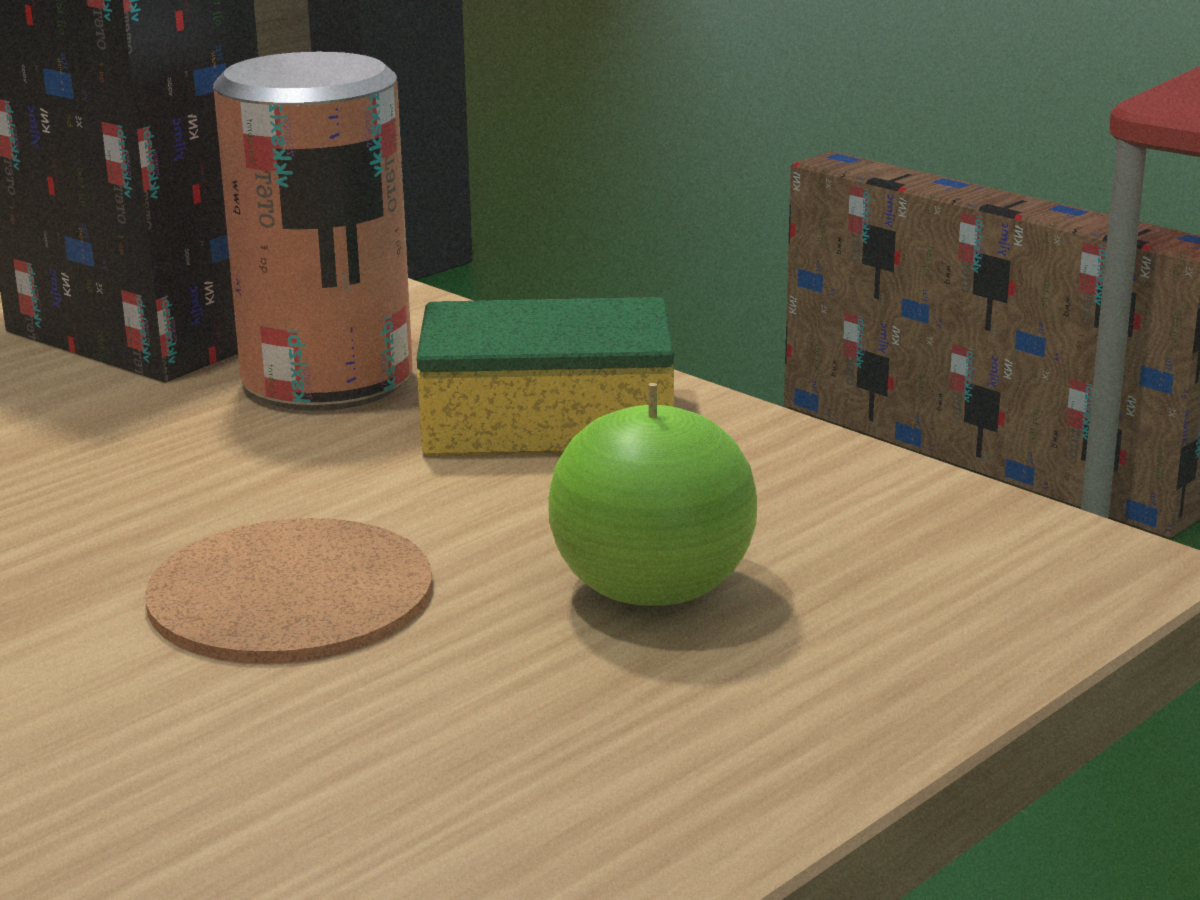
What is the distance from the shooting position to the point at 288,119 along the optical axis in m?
0.69

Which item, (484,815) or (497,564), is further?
(497,564)

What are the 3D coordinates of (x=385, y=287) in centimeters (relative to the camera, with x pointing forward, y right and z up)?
(72.6, -7.9, 6.0)

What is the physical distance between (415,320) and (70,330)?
0.14m

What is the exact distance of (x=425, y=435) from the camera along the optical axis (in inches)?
27.20

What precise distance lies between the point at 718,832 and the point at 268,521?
0.717 feet

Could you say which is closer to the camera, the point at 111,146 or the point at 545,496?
the point at 545,496

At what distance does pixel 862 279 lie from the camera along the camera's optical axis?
2.23 metres

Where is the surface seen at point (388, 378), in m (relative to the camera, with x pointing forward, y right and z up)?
(0.739, -0.080, 0.027)

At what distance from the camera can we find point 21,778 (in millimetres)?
511

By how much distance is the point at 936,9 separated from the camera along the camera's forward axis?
453.3 centimetres

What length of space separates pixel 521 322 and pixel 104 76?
17.9 centimetres

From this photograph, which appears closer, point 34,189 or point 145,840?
point 145,840

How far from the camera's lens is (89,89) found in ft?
2.39

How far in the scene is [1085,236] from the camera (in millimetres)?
2002

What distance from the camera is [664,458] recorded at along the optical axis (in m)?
0.56

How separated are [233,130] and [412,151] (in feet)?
6.82

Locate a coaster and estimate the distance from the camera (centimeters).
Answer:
(288, 590), 59.6 centimeters

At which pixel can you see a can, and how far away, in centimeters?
[315,227], 70.2 centimeters
